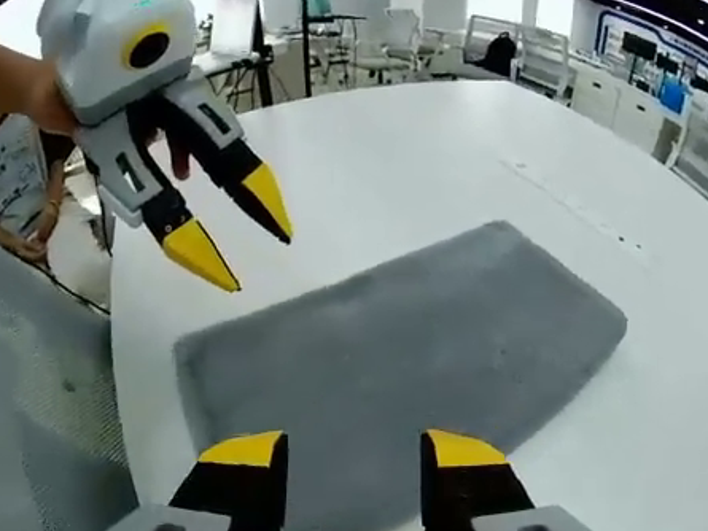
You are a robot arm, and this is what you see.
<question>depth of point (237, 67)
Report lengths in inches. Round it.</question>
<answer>26 inches</answer>
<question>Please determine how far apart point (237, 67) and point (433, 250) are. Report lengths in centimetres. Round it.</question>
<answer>65 centimetres</answer>
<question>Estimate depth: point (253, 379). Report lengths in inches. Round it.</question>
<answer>9 inches</answer>
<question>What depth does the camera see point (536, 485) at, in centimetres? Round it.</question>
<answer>17 centimetres</answer>
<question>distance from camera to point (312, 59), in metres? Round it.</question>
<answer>1.97 metres</answer>
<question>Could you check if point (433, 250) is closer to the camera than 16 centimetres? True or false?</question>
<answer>false</answer>
